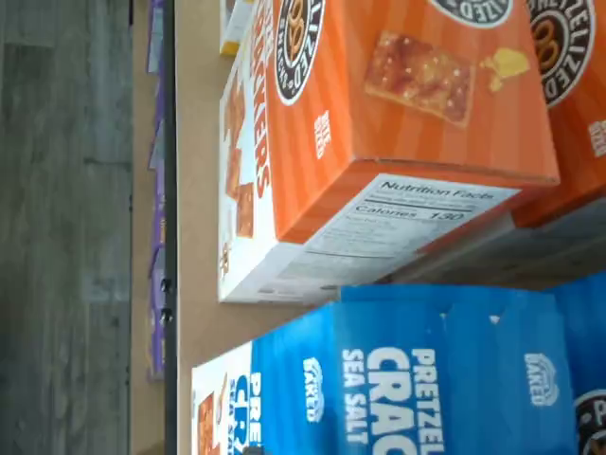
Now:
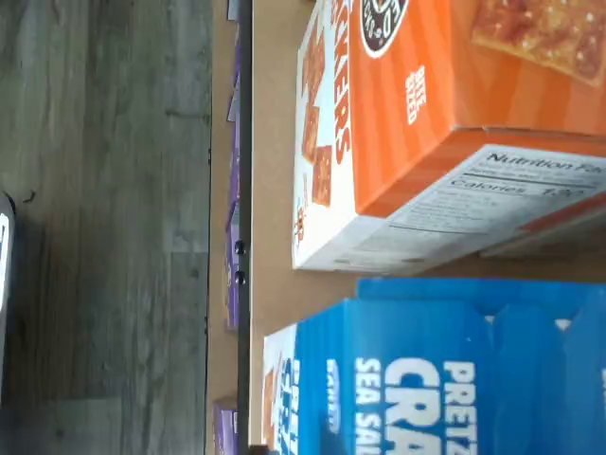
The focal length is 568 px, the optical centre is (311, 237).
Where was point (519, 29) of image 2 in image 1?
[401, 82]
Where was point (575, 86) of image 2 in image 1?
[446, 127]
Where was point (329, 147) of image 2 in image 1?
[251, 184]
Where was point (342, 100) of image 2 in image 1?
[261, 141]
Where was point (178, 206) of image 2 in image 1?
[98, 253]
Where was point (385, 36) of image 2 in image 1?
[296, 87]
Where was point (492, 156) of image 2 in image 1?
[386, 184]
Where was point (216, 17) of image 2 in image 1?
[136, 68]
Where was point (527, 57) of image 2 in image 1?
[409, 104]
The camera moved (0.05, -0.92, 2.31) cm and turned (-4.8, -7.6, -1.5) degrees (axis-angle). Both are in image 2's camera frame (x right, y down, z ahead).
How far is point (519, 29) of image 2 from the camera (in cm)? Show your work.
Match in image 1: (401, 82)
Lens distortion: small
With the camera's turn undone = (401, 82) rotated by (4.8, 7.6, 1.5) degrees = (489, 27)
Shift in x = 489 − 519 = -30 px
Pixels from centre = 489 − 311 = 178 px
Depth = (focal length × move right − pixels from centre × move ahead) ÷ shift = (568 × 0.05 − 178 × 2.31) ÷ (-30) = (28.4 − 411.18) ÷ (-30) = -382.78 ÷ (-30) = 12.8 cm
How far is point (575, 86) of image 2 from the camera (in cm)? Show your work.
Match in image 1: (446, 127)
Lens distortion: small
With the camera's turn undone = (446, 127) rotated by (4.8, 7.6, 1.5) degrees = (536, 76)
Shift in x = 536 − 575 = -39 px
Pixels from centre = 536 − 311 = 225 px
Depth = (focal length × move right − pixels from centre × move ahead) ÷ shift = (568 × 0.05 − 225 × 2.31) ÷ (-39) = (28.4 − 519.75) ÷ (-39) = -491.35 ÷ (-39) = 12.6 cm
